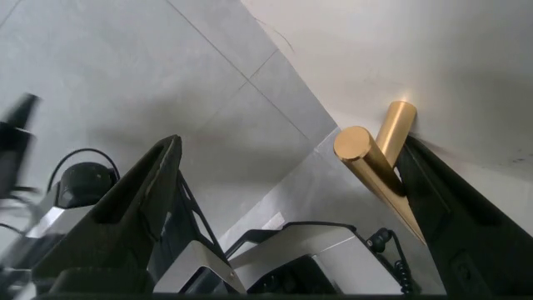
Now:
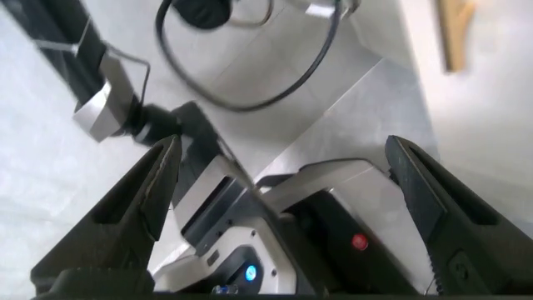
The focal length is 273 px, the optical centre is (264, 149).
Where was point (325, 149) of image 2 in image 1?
[314, 188]
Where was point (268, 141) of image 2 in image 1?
[257, 177]
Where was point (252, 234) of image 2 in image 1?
out of view
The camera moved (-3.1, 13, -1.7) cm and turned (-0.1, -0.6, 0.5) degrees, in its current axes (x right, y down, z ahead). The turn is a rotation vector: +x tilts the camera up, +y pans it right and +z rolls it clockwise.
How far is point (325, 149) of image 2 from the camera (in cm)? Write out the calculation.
In image 1: (314, 188)
Lens distortion: small
With the camera's turn undone = (314, 188) rotated by (0.1, 0.6, -0.5) degrees = (317, 187)
Disparity in y = 187 − 149 = 38 px
Pixels from centre = 187 − 149 = 38 px
Depth = (focal length × move down − pixels from centre × move ahead) ÷ disparity = (273 × 13 − 38 × (-1.7)) ÷ 38 = (3549 − (-64.6)) ÷ 38 = 3613.6 ÷ 38 = 95.1 cm
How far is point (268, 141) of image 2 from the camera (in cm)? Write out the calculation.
In image 1: (257, 177)
Lens distortion: small
With the camera's turn undone = (257, 177) rotated by (0.1, 0.6, -0.5) degrees = (260, 177)
Disparity in y = 177 − 141 = 36 px
Pixels from centre = 177 − 149 = 28 px
Depth = (focal length × move down − pixels from centre × move ahead) ÷ disparity = (273 × 13 − 28 × (-1.7)) ÷ 36 = (3549 − (-47.6)) ÷ 36 = 3596.6 ÷ 36 = 99.9 cm
